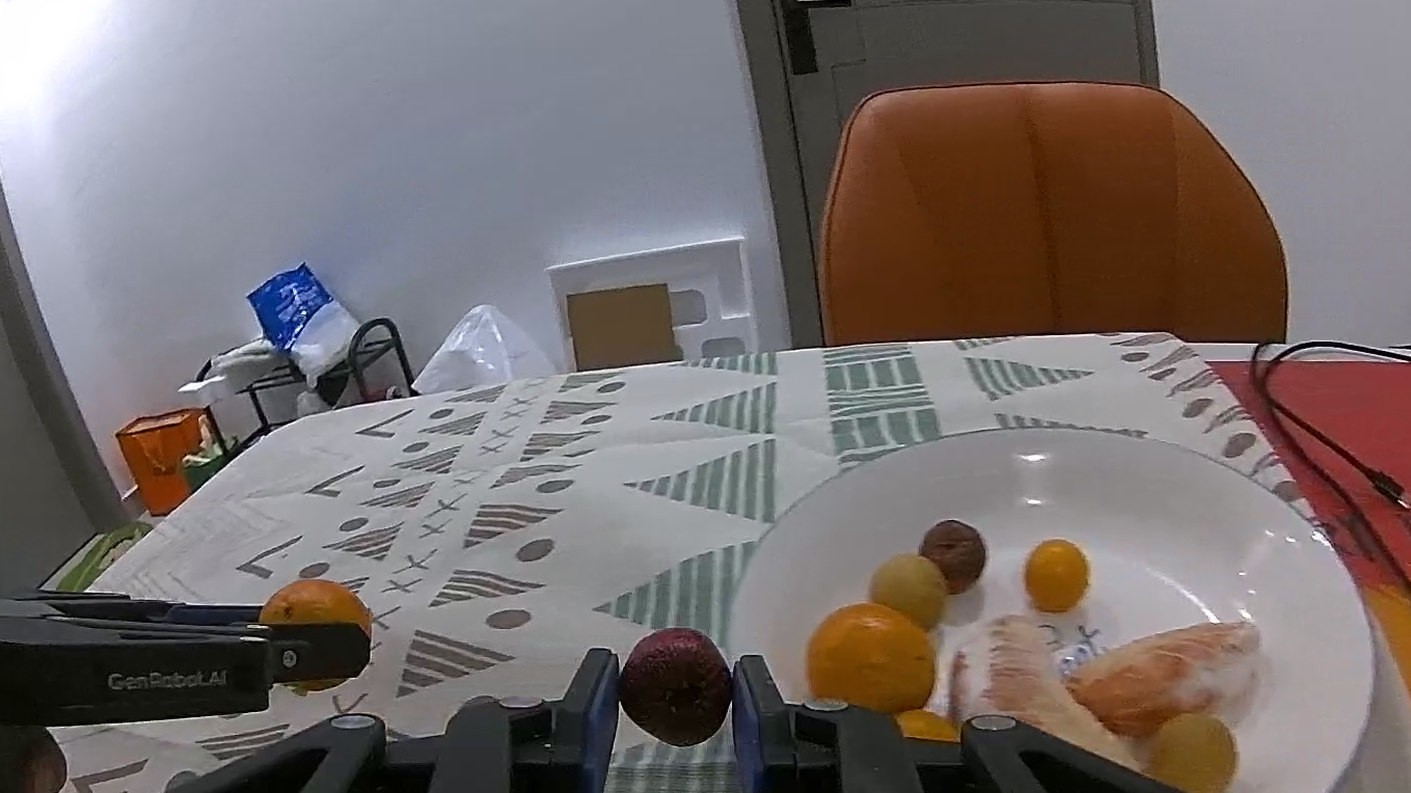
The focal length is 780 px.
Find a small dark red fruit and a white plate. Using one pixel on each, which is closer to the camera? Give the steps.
Small dark red fruit: pixel (672, 681), depth ≈ 12.6 cm
White plate: pixel (1186, 541), depth ≈ 23.5 cm
Depths: 12.6 < 23.5
Answer: small dark red fruit
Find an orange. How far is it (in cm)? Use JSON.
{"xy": [868, 653], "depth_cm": 20.6}
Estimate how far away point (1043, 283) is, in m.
0.67
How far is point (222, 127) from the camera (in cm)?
167.6
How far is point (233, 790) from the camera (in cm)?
7.0
